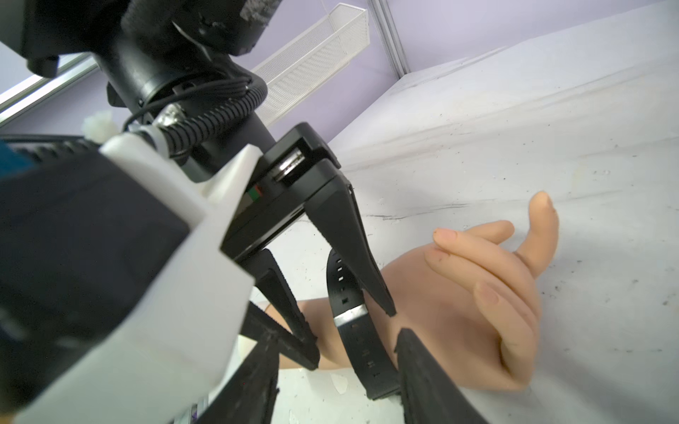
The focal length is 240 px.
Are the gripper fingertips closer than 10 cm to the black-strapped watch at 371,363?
Yes.
